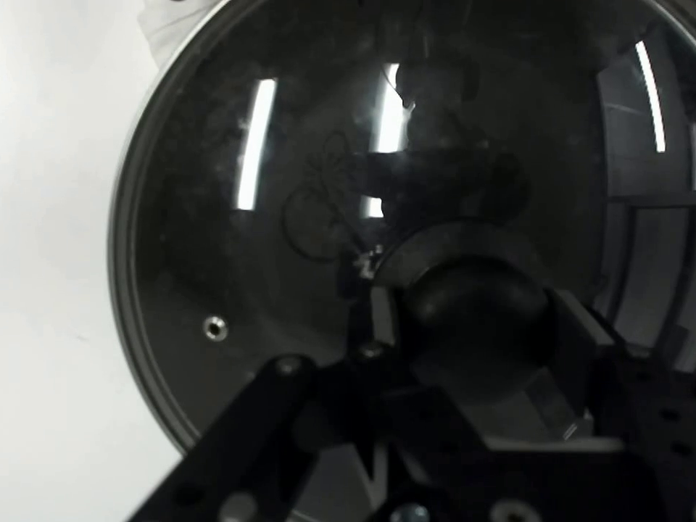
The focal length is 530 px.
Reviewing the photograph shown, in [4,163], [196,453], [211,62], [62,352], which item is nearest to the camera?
[196,453]

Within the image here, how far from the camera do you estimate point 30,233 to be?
326 millimetres

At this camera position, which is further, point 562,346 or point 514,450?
point 562,346

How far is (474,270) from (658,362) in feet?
0.170

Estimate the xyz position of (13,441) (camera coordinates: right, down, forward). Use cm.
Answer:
(-22.3, 12.0, 36.4)

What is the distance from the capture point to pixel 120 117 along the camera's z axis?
30.6 cm

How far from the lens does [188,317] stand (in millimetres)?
224

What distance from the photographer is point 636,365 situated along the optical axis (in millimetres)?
118

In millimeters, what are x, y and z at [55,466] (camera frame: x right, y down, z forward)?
(-197, 139, 368)

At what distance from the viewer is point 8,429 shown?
0.362m

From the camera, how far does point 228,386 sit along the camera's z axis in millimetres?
228

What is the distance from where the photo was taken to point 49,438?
0.363 metres

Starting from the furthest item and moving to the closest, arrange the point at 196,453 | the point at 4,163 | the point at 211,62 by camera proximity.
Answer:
the point at 4,163 > the point at 211,62 > the point at 196,453

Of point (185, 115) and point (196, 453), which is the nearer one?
point (196, 453)

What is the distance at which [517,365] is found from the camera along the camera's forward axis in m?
0.154

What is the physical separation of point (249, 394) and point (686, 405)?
3.30 inches

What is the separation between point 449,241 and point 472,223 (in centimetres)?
1.2

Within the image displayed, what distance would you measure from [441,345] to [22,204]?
0.282 m

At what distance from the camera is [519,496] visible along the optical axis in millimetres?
74

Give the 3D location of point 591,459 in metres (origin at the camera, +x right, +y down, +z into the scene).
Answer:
(0.043, 0.035, 0.093)

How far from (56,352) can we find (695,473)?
35.9 centimetres

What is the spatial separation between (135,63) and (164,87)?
119 mm

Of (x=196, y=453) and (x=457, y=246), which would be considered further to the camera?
(x=457, y=246)
